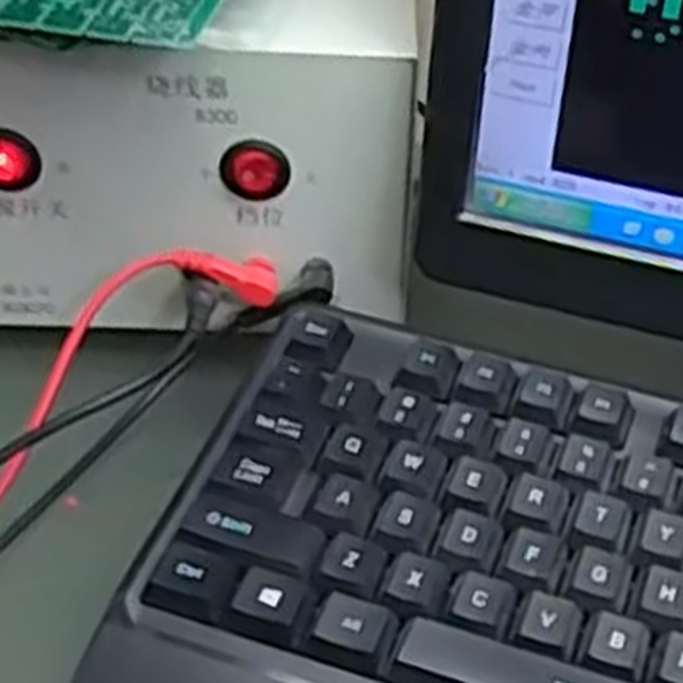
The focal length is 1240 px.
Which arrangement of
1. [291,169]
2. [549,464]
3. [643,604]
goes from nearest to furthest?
[643,604] < [549,464] < [291,169]

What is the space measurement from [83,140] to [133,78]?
0.104 ft

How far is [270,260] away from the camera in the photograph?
431mm

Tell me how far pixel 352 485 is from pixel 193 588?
0.06 metres

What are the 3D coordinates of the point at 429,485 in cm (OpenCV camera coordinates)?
(2.6, 4.2, 36.0)

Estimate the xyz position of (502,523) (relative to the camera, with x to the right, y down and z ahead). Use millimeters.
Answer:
(46, 52, 350)

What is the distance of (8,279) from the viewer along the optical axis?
1.454 feet

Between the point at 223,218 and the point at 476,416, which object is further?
the point at 223,218

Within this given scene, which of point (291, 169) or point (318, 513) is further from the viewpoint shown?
point (291, 169)

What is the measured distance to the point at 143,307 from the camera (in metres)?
0.44

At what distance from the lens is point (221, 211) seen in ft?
1.38

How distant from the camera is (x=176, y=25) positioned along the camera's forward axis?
345 millimetres

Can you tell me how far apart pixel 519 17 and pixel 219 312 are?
148 mm

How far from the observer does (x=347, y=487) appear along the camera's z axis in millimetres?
361

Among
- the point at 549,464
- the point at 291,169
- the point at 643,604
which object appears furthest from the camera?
the point at 291,169

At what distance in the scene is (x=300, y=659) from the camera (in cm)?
32.6

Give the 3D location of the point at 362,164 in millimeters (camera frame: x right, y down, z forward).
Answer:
(7, -57, 408)

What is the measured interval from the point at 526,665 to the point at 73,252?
0.22 metres

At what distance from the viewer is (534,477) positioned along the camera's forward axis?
361mm

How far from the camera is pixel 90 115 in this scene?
1.297ft

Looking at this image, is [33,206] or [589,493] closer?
[589,493]

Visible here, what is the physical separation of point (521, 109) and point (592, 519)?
0.12 m
